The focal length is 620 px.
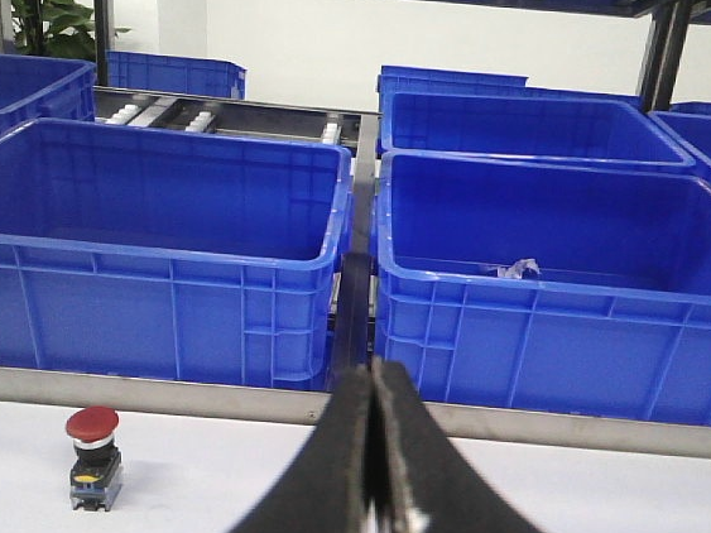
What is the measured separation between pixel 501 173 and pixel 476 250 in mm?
117

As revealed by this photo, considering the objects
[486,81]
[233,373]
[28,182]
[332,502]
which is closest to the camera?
[332,502]

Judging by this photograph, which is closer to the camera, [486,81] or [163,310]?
[163,310]

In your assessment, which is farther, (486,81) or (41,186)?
(486,81)

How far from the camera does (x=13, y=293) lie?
58.5 cm

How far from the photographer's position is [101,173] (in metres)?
0.834

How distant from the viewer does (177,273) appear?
0.560 metres

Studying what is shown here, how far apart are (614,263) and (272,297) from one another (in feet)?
1.727

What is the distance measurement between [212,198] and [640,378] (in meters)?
0.561

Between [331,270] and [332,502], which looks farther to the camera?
[331,270]

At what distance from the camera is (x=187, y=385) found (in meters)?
0.614

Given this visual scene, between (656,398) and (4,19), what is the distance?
1661 millimetres

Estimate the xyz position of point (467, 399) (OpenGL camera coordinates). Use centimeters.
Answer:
(11.1, -13.1, -62.1)

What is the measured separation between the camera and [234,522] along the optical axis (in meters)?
0.506

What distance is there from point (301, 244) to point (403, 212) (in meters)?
0.149

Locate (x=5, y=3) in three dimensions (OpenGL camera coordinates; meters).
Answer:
(-0.862, 0.649, -1.529)

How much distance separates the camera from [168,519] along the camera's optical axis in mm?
504

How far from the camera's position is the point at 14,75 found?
1090mm

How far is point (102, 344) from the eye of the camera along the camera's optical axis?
611 mm

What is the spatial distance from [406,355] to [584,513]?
0.200 m

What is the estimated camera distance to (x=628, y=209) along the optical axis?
82.1 cm

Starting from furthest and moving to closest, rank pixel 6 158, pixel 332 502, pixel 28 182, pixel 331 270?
pixel 28 182 → pixel 6 158 → pixel 331 270 → pixel 332 502

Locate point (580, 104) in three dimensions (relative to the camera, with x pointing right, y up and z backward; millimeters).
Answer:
(382, 276, -1051)
